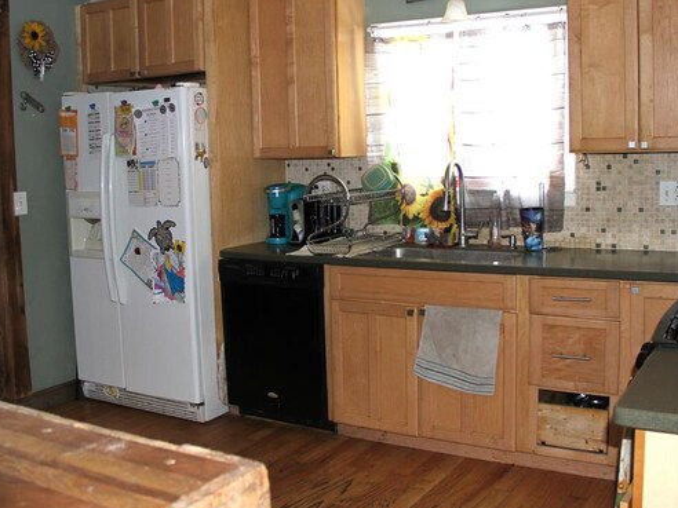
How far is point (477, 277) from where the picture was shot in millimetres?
3283

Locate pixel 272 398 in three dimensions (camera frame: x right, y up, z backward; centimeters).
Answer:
(-33, -71, -390)

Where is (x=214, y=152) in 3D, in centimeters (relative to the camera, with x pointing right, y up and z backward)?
(-62, 51, -394)

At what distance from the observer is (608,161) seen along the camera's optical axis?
137 inches

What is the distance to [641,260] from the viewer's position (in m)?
3.17

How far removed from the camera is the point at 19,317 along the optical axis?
4269mm

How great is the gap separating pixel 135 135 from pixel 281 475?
182 centimetres

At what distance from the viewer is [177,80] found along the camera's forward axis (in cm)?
437

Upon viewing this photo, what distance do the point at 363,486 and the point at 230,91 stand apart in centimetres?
205

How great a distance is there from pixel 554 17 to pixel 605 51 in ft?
1.64

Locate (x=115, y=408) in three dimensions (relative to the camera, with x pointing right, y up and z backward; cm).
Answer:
(-121, -83, -433)

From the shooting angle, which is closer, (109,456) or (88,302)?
(109,456)

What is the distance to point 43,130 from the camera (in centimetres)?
433

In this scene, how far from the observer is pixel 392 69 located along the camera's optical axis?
3.99m

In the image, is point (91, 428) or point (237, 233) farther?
point (237, 233)

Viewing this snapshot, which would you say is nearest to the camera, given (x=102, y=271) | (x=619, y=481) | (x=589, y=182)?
(x=619, y=481)

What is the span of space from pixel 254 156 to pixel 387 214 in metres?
0.78

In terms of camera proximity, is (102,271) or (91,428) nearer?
(91,428)

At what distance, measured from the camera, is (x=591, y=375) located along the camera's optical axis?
3.11 meters

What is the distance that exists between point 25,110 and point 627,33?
10.0 ft

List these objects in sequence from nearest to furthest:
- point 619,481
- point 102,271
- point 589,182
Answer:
point 619,481 < point 589,182 < point 102,271

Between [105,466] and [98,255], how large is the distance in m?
3.47

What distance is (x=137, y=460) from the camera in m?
0.92
